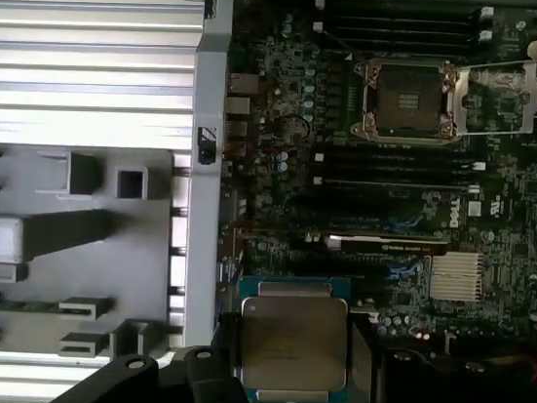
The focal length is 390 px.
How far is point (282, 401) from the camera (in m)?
0.16
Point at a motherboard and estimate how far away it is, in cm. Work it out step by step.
Location: (394, 134)
Edge pixels: (386, 338), (401, 4)
Size in pixels = sqrt((401 - 386)^2 + (338 - 4)^2) = 334 px
Actual size ≈ 30.9 cm
Depth = focal length * actual size / size in pixels = 390 * 30.9 / 334 = 36.1 cm
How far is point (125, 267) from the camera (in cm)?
37.9
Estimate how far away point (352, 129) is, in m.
0.35
